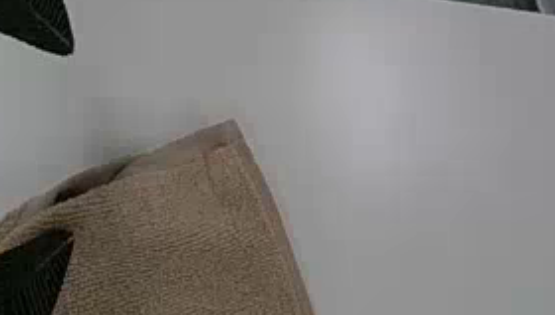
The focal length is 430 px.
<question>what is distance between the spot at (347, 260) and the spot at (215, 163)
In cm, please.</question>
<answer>9.8 centimeters.</answer>
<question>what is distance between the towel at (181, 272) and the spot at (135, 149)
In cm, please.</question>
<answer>7.0 centimeters.</answer>
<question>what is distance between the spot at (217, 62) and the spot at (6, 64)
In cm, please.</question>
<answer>11.7 centimeters.</answer>
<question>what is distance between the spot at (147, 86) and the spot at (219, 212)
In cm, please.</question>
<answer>8.3 centimeters.</answer>
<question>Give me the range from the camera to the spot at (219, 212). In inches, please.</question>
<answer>9.1 inches.</answer>
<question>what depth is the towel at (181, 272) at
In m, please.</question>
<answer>0.216 meters.</answer>
